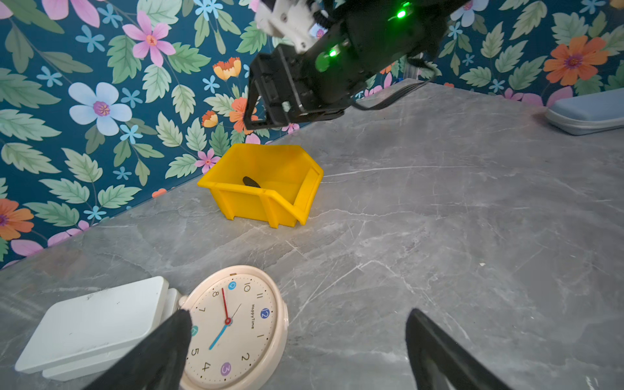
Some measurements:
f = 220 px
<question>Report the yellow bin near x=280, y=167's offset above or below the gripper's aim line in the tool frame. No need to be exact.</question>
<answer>60 mm down.</answer>
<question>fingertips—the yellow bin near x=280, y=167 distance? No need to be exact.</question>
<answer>Roughly 359 mm.</answer>
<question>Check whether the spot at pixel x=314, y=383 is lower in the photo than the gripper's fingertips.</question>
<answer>Yes.</answer>
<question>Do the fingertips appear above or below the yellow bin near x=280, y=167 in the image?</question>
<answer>Below.</answer>
